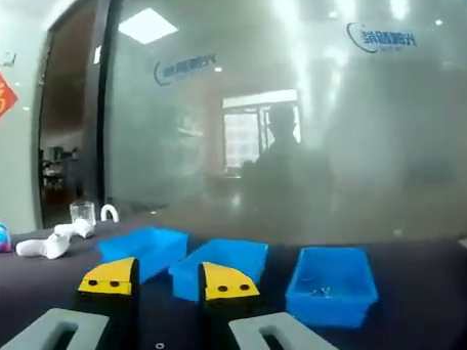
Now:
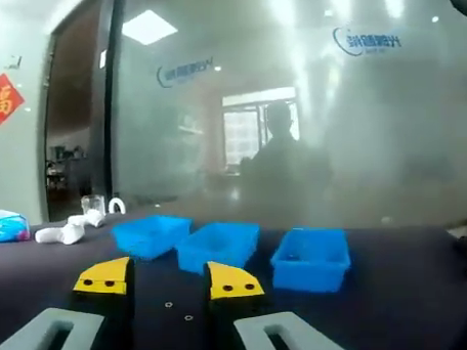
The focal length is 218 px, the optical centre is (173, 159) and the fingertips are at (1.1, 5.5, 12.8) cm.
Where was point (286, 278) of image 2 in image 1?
[302, 310]
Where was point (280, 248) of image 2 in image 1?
[294, 275]
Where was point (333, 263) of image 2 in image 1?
[356, 294]
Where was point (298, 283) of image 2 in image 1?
[316, 316]
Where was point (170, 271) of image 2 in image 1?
[163, 299]
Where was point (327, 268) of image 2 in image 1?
[351, 301]
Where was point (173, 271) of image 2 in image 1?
[168, 298]
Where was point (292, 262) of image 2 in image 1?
[312, 296]
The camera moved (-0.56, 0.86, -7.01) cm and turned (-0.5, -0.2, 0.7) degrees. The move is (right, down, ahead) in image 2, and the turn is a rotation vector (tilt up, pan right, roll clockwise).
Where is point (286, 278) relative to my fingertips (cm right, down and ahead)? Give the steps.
Match in image 1: (302, 310)
Lens distortion: too large to triangulate
Estimated depth ≈ 24.9 cm
Right of the camera ≈ 16.3 cm
Down from the camera ≈ 17.2 cm
Offset = (right, down, depth) - fingertips = (16.3, 17.2, 24.9) - (1.1, 5.5, 12.8) = (15.2, 11.7, 12.1) cm
Is that point where the fingertips would close? no
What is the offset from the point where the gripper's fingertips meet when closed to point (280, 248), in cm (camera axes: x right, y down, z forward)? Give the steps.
Match in image 1: (294, 275)
Lens distortion: too large to triangulate
Estimated depth ≈ 30.1 cm
Right of the camera ≈ 17.2 cm
Down from the camera ≈ 14.3 cm
Offset = (right, down, depth) - fingertips = (17.2, 14.3, 30.1) - (1.1, 5.5, 12.8) = (16.1, 8.8, 17.3) cm
Is that point where the fingertips would close? no
